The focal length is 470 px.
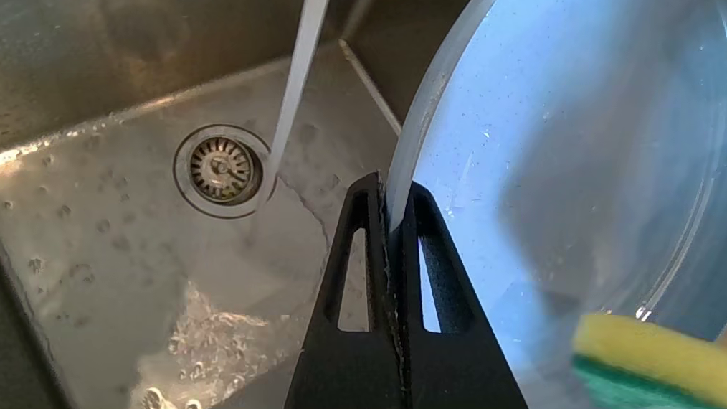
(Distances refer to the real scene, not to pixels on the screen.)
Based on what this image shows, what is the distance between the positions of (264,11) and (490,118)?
0.429 m

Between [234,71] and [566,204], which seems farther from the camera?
[234,71]

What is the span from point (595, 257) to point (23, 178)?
0.517m

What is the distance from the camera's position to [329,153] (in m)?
0.615

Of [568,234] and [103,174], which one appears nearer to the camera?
[568,234]

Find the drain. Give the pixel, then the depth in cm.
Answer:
[220, 168], 55.6 cm

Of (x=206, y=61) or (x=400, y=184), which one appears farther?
(x=206, y=61)

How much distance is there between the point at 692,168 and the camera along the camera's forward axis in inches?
8.32

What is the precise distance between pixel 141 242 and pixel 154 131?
0.132 metres

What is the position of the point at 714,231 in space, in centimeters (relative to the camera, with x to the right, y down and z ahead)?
(15.5, 1.2, 21.5)

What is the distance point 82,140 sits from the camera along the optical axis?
0.495 m

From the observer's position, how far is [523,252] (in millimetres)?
187

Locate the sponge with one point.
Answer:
(667, 371)

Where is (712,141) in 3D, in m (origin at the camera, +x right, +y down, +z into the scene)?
(0.149, -0.027, 0.208)

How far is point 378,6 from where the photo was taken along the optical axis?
586 millimetres

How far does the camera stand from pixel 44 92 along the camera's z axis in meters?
0.421

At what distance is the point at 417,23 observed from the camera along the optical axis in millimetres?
547

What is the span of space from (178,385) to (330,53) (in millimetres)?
467

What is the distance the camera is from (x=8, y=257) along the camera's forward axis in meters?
0.438
